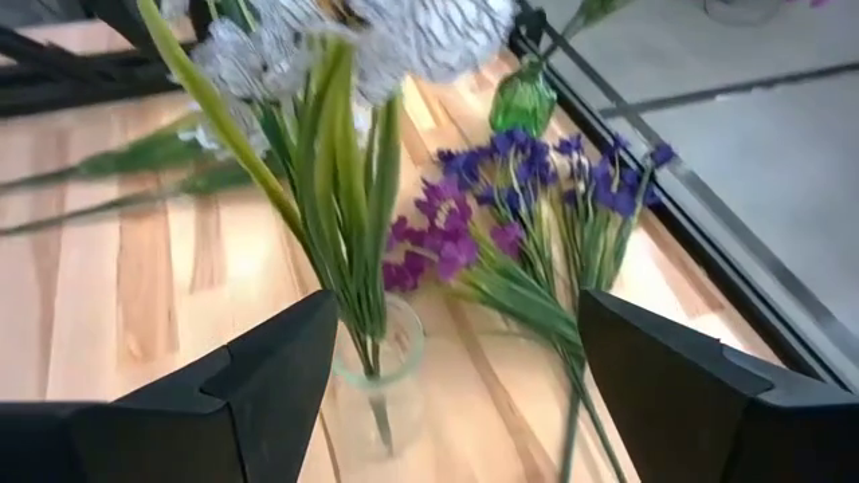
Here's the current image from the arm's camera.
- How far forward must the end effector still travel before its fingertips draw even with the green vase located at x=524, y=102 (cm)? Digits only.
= 38.5
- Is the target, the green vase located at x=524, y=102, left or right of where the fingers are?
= right
